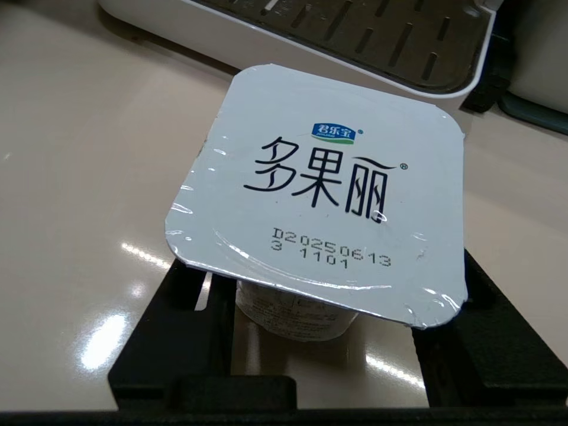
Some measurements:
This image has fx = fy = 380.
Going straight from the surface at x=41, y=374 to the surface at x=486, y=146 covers 21 centimeters.
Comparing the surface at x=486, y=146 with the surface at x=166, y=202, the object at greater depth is the surface at x=486, y=146.
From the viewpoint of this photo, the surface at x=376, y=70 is 16 centimeters away.
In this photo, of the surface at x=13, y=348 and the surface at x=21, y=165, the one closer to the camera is the surface at x=13, y=348.
